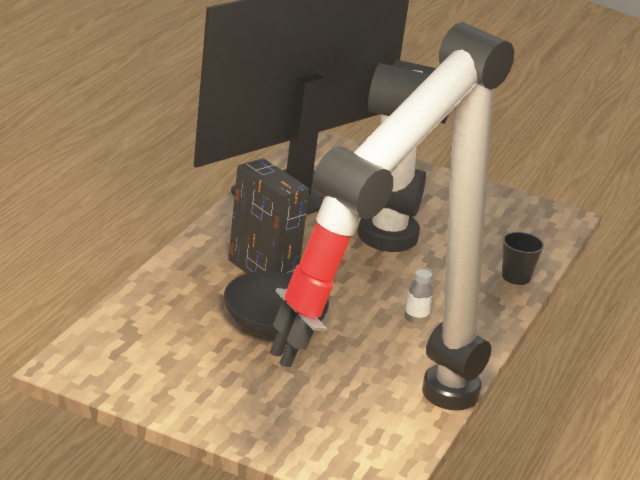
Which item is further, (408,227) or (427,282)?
(408,227)

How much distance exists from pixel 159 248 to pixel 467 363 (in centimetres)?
189.9

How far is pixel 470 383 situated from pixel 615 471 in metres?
1.16

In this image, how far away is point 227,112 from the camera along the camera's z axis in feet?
10.10

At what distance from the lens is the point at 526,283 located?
311.6cm

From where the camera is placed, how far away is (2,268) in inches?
166.54

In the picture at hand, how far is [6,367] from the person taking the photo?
384.0 cm

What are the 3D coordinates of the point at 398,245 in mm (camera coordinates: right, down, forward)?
(158, 11, 3157)

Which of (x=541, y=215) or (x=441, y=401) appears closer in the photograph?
(x=441, y=401)

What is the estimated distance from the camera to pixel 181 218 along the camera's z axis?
180.22 inches

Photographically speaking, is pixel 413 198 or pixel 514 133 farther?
pixel 514 133

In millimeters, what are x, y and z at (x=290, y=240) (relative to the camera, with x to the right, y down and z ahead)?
(-55, 1, 2946)

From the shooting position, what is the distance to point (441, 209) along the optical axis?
3349 millimetres

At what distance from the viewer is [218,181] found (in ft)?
15.76

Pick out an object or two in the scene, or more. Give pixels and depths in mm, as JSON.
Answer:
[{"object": "monitor", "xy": [290, 75], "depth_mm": 3154}, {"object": "box", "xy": [267, 218], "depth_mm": 2931}]

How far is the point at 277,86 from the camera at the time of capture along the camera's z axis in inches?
123.71

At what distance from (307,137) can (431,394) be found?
2.425 feet

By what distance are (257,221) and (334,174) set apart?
0.78 meters
